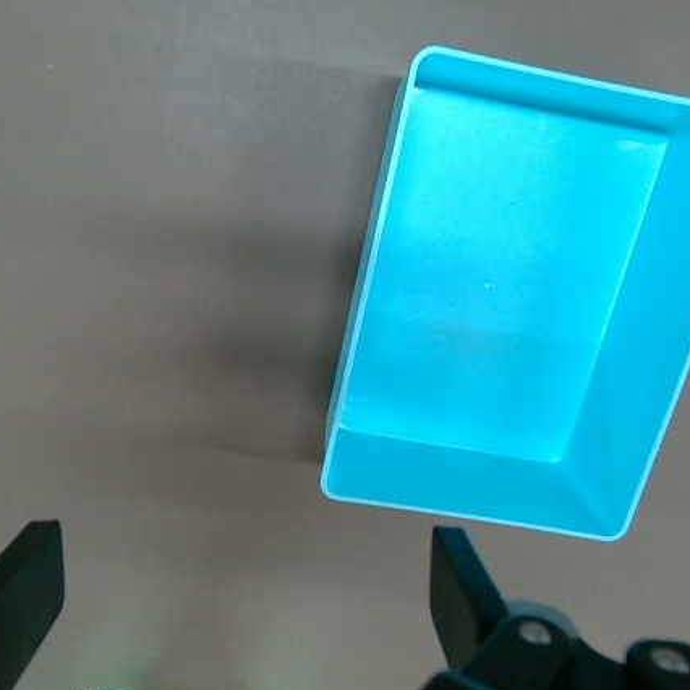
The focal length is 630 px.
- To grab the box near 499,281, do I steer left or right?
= right
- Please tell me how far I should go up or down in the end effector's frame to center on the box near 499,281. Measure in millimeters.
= 45 up
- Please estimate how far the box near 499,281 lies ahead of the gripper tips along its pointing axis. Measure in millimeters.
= 360
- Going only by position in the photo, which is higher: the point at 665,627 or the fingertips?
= the fingertips
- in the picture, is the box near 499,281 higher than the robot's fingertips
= yes
